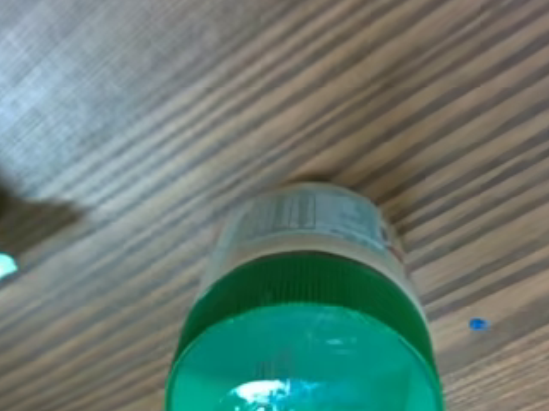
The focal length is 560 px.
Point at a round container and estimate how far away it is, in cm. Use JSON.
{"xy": [304, 398], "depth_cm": 12.5}
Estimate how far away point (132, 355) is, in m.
0.231
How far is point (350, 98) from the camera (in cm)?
17.4
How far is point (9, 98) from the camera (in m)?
0.186
